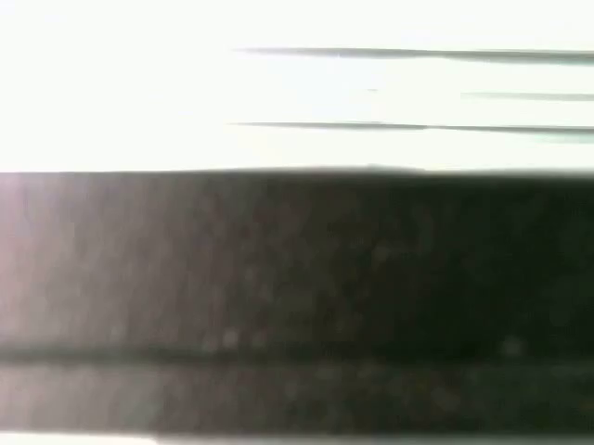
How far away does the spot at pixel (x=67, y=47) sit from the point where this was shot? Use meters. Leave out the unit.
0.186
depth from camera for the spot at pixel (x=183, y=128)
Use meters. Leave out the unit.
0.188
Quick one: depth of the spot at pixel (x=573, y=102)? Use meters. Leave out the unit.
0.172
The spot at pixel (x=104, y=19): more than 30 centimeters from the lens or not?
no
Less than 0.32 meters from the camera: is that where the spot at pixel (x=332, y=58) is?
yes
